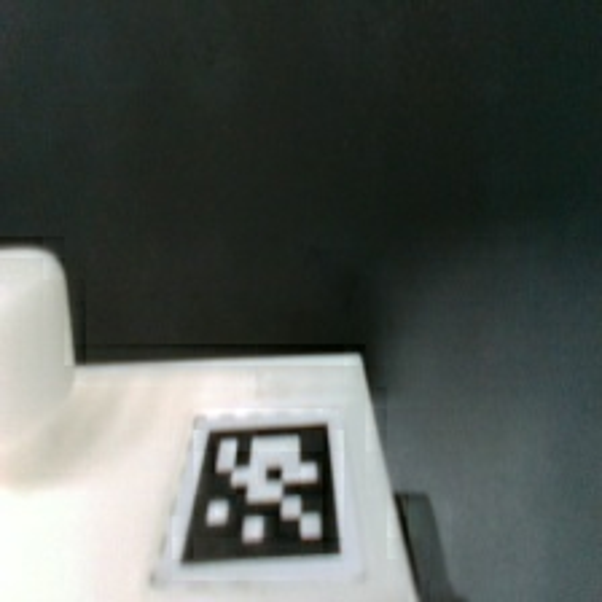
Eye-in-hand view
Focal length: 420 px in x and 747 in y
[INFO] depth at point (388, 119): 9cm
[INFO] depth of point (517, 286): 9cm
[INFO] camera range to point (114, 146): 9cm
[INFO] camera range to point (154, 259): 10cm
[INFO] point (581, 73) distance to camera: 9cm
